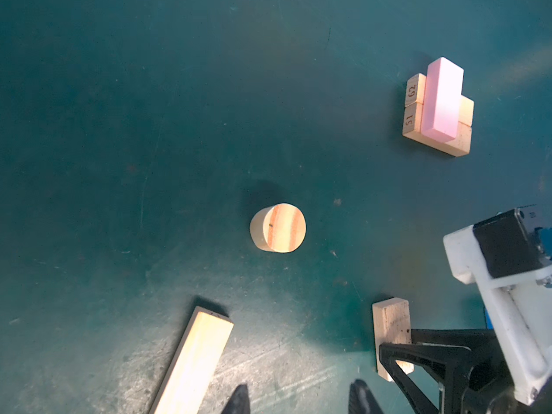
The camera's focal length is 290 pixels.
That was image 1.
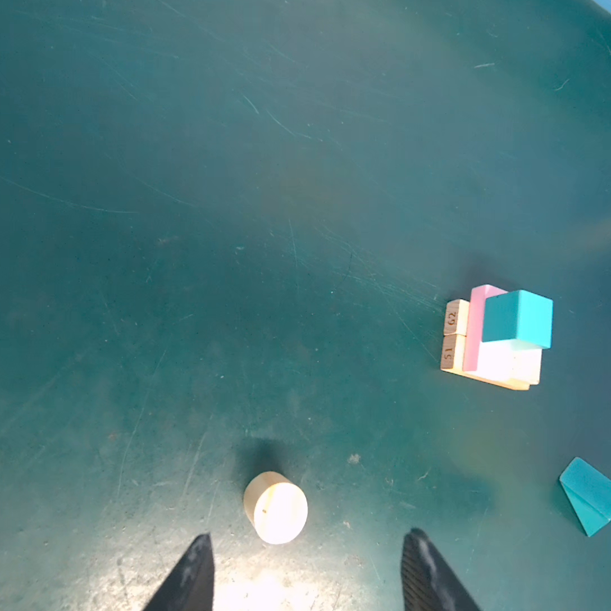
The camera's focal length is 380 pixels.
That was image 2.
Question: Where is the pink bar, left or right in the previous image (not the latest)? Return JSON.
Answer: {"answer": "right"}

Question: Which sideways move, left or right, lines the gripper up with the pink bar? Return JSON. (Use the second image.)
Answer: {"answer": "right"}

